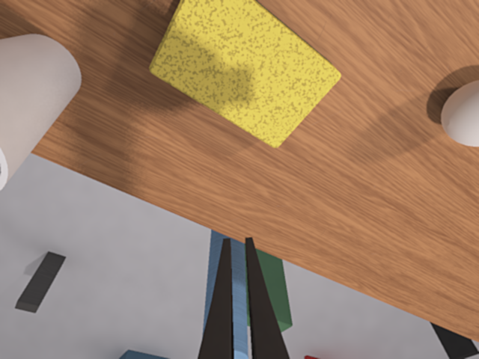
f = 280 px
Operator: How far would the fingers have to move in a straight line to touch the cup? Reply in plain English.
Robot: About 0.139m straight-line.
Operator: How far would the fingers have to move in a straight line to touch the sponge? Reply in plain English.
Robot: About 0.124m straight-line.
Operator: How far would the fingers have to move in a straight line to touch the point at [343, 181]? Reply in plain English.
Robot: About 0.198m straight-line.
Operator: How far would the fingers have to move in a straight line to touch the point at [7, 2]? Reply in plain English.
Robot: About 0.218m straight-line.
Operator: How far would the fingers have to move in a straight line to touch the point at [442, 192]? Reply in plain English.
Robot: About 0.278m straight-line.
